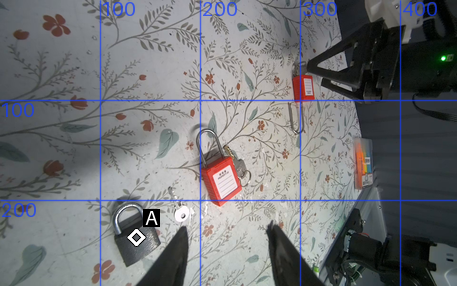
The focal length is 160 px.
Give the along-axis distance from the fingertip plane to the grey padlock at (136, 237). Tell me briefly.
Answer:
3.6 centimetres.
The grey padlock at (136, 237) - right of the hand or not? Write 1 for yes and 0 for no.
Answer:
0
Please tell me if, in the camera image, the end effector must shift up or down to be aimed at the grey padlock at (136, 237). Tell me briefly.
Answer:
Go down.
